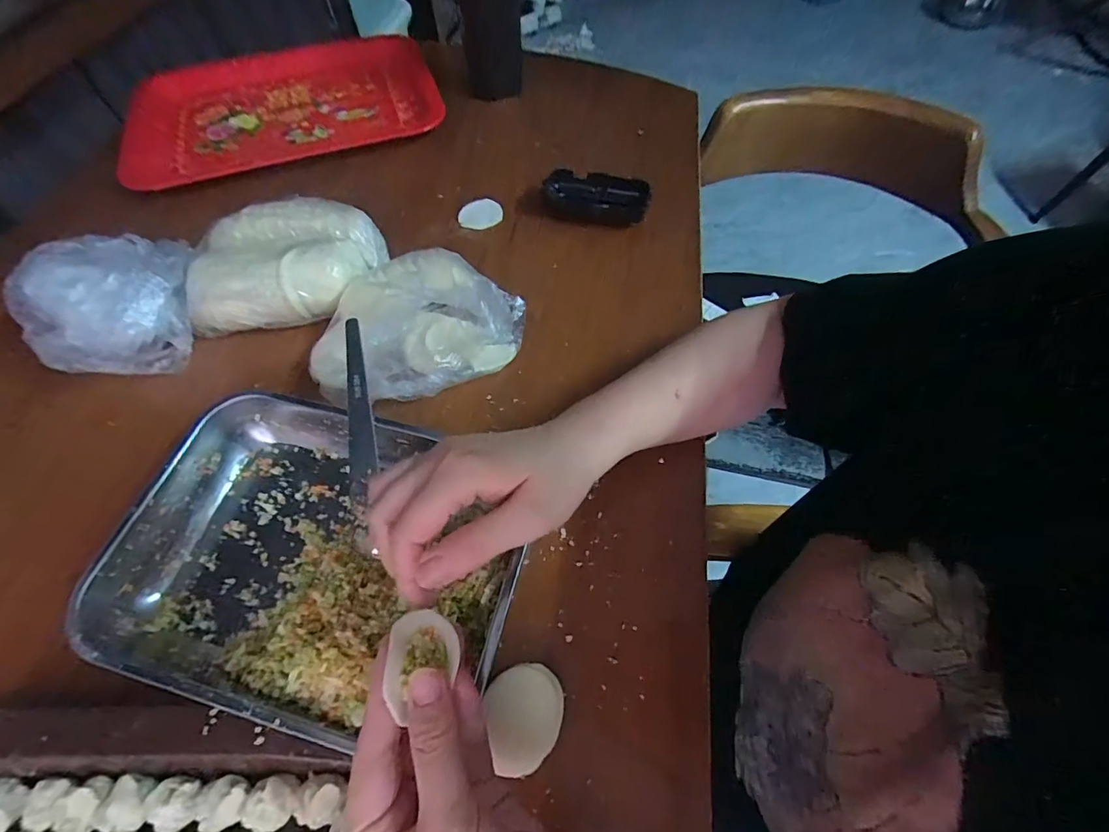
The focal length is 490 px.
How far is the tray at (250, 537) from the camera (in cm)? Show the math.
Edge pixels: (130, 510), (500, 641)
True size ≈ 25.6 cm
Size in the image = sqrt((500 - 130)^2 + (641 - 510)^2) = 393 px
Depth = focal length * true size / size in the image = 490 * 25.6 / 393 = 31.9 cm
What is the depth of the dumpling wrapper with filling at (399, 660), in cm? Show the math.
Edge pixels: (425, 608), (407, 726)
True size ≈ 5.6 cm
Size in the image = sqrt((425 - 407)^2 + (726 - 608)^2) = 119 px
Depth = focal length * true size / size in the image = 490 * 5.6 / 119 = 23.1 cm
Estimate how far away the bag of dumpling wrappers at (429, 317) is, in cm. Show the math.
Edge pixels: (310, 376), (522, 298)
True size ≈ 18.9 cm
Size in the image = sqrt((522 - 310)^2 + (376 - 298)^2) = 226 px
Depth = focal length * true size / size in the image = 490 * 18.9 / 226 = 41.0 cm
